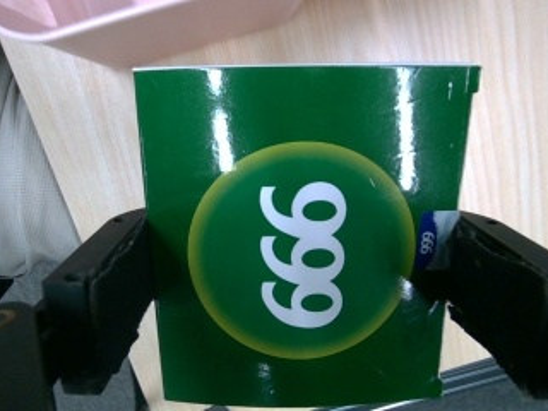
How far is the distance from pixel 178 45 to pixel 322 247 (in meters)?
0.195

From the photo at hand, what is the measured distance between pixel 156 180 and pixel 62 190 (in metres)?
0.236

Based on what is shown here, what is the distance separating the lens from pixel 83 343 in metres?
0.064

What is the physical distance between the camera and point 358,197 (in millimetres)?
83

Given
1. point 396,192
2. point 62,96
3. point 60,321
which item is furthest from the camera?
point 62,96

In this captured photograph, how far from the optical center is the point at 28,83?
0.255 meters

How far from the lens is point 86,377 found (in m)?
0.066

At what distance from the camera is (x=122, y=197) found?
0.924 ft

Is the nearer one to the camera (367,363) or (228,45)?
(367,363)

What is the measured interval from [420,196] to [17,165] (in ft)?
1.197

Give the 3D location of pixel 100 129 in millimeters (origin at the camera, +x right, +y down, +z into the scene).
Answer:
(-127, -56, 268)

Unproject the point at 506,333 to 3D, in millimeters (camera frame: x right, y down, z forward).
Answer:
(45, 25, 73)

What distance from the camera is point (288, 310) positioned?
0.089 m

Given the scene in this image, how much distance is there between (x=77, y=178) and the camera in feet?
0.902

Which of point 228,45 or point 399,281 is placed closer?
point 399,281

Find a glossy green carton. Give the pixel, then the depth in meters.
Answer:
[300,232], 0.085 meters

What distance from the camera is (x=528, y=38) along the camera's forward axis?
289 mm

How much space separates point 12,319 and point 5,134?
34.7cm
